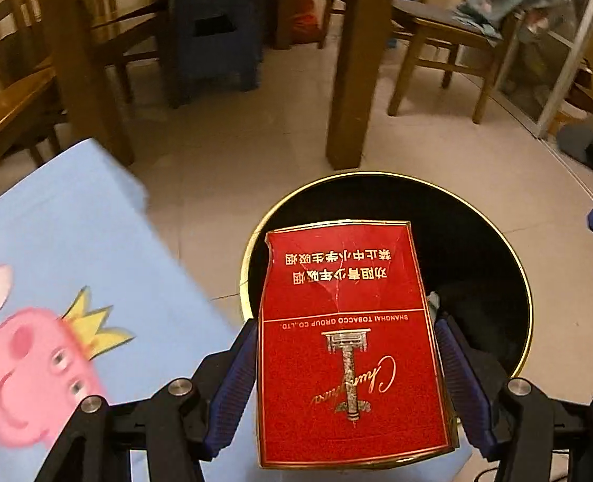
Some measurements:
(1) depth of pixel (x=346, y=417)
Solution: 0.087 m
(2) which one is more distant pixel (x=318, y=339) or pixel (x=216, y=129)
Solution: Pixel (x=216, y=129)
(3) Report the depth value at pixel (x=409, y=110).
Solution: 1.281 m
(4) So how far away from us is pixel (x=184, y=32) in this picture?
Solution: 1.047 m
